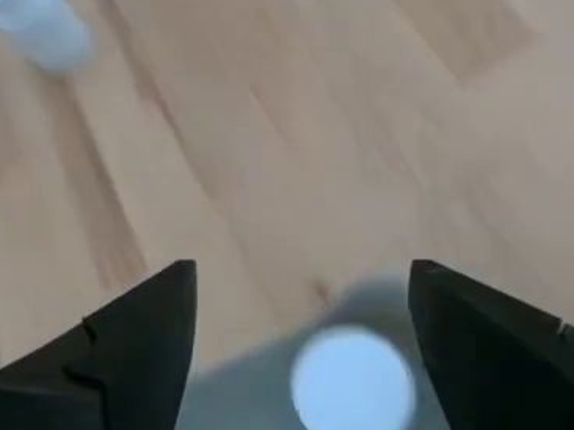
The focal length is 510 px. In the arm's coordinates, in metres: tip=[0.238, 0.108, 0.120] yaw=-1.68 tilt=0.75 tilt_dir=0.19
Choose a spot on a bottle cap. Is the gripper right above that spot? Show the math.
Bottle cap: at (352, 385)
Going straight down, the gripper lands at: (352, 329)
Gap right in the image ≈ 0.004 m
Gap up in the image ≈ -0.023 m
Image right, in the arm's axes = (cos(yaw), sin(yaw)) = (cos(-1.68), sin(-1.68)) = (-0.109, -0.994)
Image up, in the arm's axes = (-sin(yaw), cos(yaw)) = (0.994, -0.109)
Move = gap right × image right + gap up × image up = 0.004 × (-0.109, -0.994) + (-0.023) × (0.994, -0.109) = (-0.023, -0.001) m
Target = tip + move = (0.238, 0.108) + (-0.023, -0.001) = (0.215, 0.107) m
Length of the move = √((-0.023)² + (-0.001)²) = 0.023 m
Lined up (within 0.02 m)? 0.023 ≥ 0.02, so no
